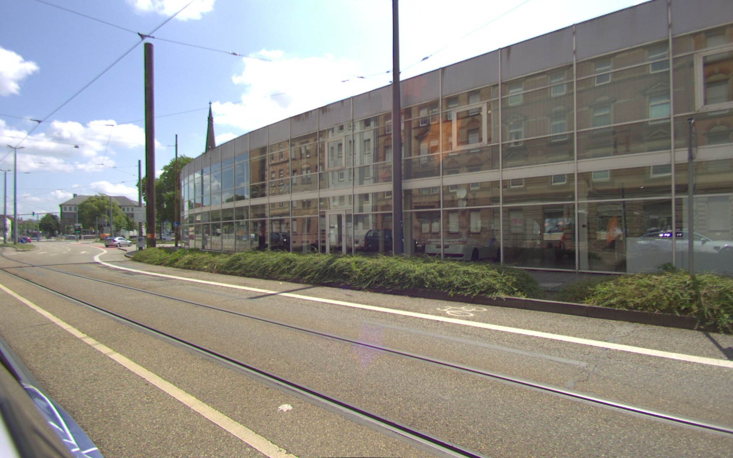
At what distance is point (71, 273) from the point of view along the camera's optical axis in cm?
1479

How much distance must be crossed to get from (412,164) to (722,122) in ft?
28.3

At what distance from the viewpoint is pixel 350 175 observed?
54.6ft

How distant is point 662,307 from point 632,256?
5256 mm

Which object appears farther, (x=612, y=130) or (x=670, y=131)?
(x=612, y=130)

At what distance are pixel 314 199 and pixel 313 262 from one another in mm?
7330

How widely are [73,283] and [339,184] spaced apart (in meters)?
10.2

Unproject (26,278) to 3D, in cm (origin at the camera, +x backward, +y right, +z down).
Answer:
(-1331, -1170, 173)

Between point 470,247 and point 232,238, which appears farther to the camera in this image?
point 232,238

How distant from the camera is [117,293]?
9.28 meters

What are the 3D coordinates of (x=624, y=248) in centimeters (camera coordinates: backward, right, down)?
(-1116, 772, 58)

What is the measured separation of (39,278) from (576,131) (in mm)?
17912

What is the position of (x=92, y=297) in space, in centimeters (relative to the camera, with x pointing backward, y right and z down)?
(-872, -615, 156)

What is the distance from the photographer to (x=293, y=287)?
33.0ft

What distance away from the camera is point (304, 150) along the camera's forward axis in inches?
800

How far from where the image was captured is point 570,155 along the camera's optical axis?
11.1m

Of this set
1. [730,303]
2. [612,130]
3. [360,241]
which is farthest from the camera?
[360,241]

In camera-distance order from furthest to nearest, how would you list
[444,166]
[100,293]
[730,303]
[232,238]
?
[232,238] → [444,166] → [100,293] → [730,303]

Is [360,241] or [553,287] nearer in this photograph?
[553,287]

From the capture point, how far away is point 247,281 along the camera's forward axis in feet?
38.2

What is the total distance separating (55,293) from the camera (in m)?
9.48

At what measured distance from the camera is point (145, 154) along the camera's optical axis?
22.9 metres

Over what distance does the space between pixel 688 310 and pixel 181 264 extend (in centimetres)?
1681
